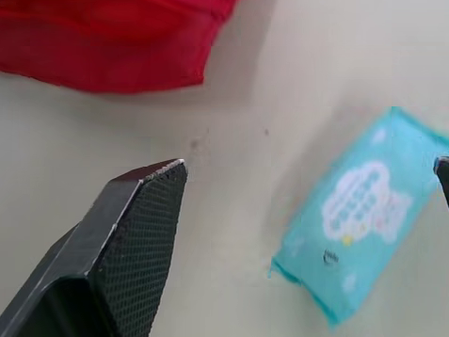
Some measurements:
Question: Determine the physical width of the teal packet.
Answer: 48 mm

